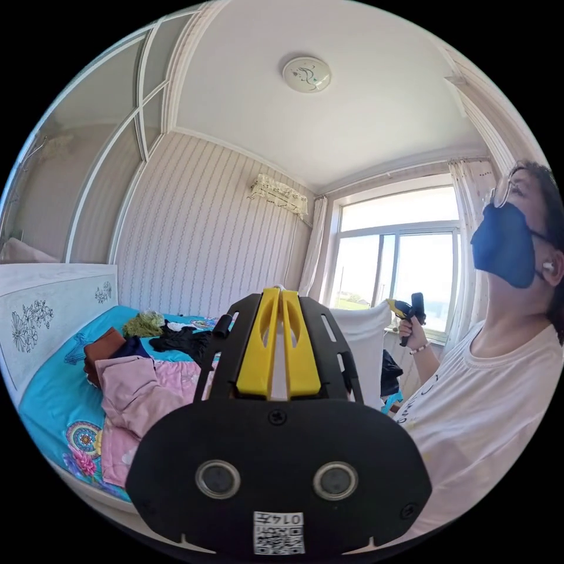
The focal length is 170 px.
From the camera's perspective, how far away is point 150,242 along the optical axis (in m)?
1.86

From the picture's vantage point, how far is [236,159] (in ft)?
7.46

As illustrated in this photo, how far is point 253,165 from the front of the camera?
2469mm

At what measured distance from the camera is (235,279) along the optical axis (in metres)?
2.71

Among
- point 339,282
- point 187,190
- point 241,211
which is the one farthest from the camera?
point 339,282

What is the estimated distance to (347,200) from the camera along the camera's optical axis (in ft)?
9.87

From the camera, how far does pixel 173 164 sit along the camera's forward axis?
1729mm

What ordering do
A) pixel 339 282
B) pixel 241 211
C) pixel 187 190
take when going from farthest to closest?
pixel 339 282 > pixel 241 211 > pixel 187 190

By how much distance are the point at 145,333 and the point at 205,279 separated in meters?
1.30

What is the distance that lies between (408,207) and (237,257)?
302.6cm

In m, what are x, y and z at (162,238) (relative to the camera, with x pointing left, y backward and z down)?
(1.752, -1.946, -0.711)

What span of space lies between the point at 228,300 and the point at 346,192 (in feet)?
10.07

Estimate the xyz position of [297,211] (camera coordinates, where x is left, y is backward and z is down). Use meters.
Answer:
(-0.263, -3.040, -1.495)

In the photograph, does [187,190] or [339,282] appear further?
[339,282]

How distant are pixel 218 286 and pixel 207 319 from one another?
0.56 meters

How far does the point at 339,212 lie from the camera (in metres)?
3.24

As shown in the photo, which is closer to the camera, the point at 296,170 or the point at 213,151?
the point at 213,151

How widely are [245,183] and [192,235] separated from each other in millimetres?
1265

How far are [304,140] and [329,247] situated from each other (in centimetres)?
201.4

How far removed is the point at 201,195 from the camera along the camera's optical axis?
212.1cm

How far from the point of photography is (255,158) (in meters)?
2.45

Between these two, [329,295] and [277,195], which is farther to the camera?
[329,295]

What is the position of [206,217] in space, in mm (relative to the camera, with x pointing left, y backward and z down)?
(1192, -2249, -1092)
